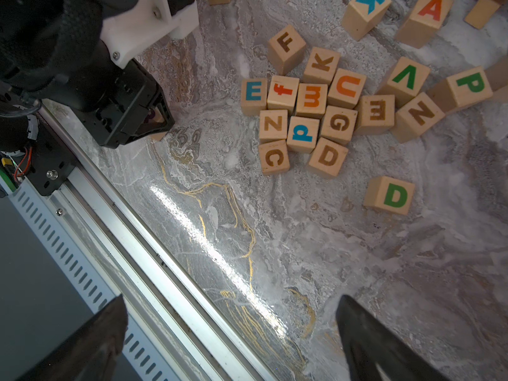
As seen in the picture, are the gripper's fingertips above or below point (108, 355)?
above
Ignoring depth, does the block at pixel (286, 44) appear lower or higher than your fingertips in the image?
higher
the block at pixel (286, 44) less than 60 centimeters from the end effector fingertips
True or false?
true
